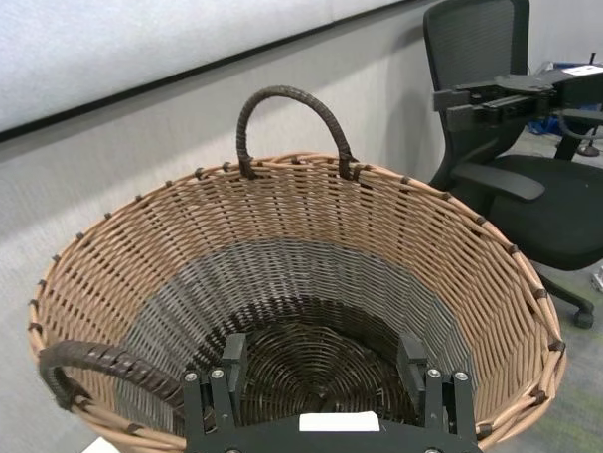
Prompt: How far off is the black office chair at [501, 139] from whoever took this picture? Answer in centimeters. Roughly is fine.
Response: 124

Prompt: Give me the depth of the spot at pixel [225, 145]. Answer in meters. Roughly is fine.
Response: 0.73

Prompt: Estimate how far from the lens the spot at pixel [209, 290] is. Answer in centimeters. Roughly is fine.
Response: 56

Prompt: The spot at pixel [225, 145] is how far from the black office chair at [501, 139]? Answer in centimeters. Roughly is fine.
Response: 94

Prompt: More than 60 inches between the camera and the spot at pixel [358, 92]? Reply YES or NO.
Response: NO.

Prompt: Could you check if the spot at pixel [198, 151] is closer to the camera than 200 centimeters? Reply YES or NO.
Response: YES.

